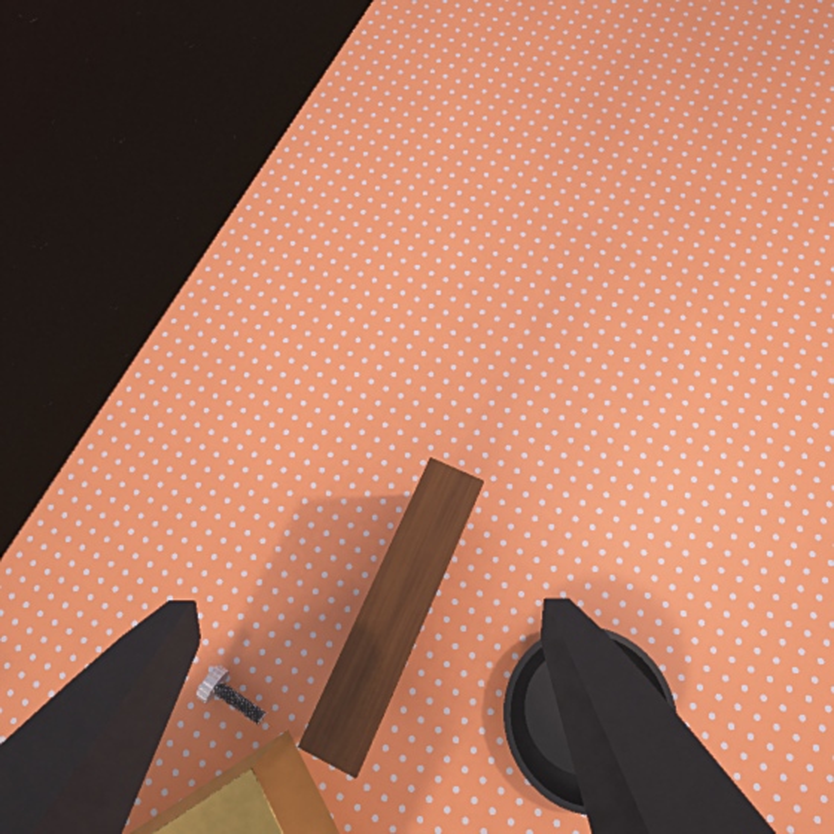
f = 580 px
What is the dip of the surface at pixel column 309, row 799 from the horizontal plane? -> 90°
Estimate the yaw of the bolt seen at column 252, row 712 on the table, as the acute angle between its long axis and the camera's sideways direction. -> 31°
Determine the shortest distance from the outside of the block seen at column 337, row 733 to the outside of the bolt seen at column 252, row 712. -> 1.7 inches
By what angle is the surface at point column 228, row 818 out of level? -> 0°
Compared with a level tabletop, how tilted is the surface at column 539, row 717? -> 0°
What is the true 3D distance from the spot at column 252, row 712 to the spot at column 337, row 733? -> 4.8 inches
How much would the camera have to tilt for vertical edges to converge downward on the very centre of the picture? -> 15°
